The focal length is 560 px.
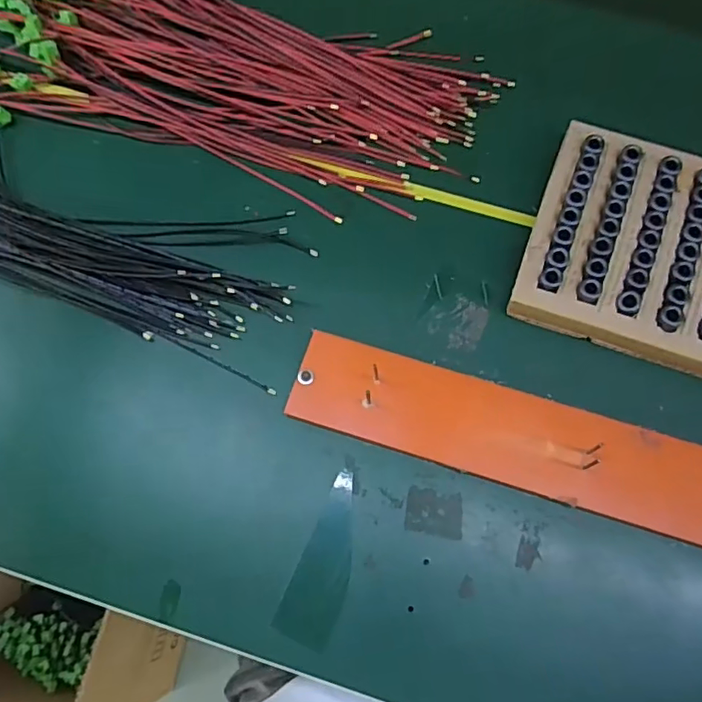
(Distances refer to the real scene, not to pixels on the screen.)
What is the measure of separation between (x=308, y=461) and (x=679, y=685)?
0.311 meters

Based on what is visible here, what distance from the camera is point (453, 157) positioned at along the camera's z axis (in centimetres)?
50.9

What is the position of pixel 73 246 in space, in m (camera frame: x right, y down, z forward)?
(-0.228, -0.082, 0.491)

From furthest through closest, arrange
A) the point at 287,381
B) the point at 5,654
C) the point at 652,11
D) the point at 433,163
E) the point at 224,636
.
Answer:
the point at 5,654 > the point at 652,11 > the point at 433,163 > the point at 287,381 > the point at 224,636

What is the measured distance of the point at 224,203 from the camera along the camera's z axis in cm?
50.4

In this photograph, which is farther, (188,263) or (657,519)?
(188,263)

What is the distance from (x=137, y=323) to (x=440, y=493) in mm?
279

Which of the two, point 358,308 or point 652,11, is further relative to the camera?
point 652,11

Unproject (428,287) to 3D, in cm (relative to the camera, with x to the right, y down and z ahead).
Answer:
(6.6, -5.0, 46.9)

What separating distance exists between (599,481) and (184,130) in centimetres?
45.7

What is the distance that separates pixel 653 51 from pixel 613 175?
0.503 meters

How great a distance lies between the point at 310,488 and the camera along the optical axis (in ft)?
1.365

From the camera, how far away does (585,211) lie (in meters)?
0.453

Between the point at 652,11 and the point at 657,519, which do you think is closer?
the point at 657,519

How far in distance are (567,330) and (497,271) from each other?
0.075 m

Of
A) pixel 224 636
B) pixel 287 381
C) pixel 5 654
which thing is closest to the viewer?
pixel 224 636

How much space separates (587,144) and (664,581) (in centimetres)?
35.0

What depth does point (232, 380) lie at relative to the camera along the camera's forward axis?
1.471 ft

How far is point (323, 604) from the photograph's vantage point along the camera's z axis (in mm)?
386

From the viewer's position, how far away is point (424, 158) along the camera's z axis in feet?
1.671

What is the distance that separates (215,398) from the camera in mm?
445

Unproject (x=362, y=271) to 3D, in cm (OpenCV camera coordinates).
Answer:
(1.1, -6.3, 47.8)

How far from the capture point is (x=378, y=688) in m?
0.364
